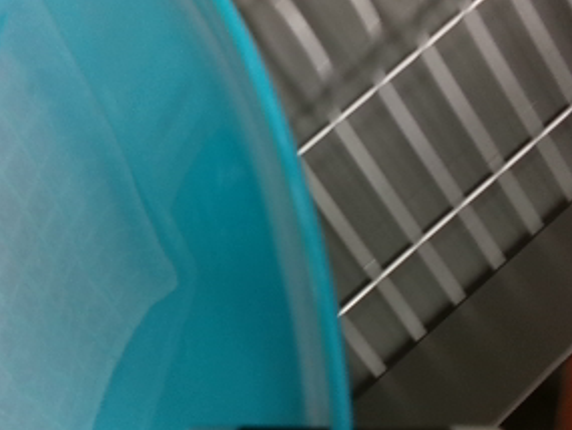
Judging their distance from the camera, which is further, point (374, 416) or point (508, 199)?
point (508, 199)

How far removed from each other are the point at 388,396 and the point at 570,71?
21.7 centimetres

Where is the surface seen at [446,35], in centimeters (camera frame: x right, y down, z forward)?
(9.0, -10.1, 34.8)

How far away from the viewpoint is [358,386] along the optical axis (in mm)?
351

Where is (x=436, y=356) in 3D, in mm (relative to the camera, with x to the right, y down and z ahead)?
(82, 77, 335)

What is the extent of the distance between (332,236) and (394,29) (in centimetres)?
12.0

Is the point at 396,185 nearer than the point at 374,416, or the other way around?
the point at 374,416

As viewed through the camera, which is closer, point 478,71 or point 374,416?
point 374,416

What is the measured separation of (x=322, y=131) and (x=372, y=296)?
98 mm

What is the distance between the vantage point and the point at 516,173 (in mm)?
365

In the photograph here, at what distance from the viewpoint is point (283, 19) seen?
12.88 inches

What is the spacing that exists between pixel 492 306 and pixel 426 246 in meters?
0.050

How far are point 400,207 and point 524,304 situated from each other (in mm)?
88

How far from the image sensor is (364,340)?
351 millimetres

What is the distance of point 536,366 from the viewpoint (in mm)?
323

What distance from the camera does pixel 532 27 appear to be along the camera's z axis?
356mm

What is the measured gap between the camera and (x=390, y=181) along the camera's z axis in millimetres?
350

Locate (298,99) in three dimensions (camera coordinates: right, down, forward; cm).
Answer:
(0.7, -6.3, 33.4)

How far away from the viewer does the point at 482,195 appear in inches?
14.20

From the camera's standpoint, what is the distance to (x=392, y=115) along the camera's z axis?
13.62 inches

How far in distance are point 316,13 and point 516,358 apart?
0.213 m
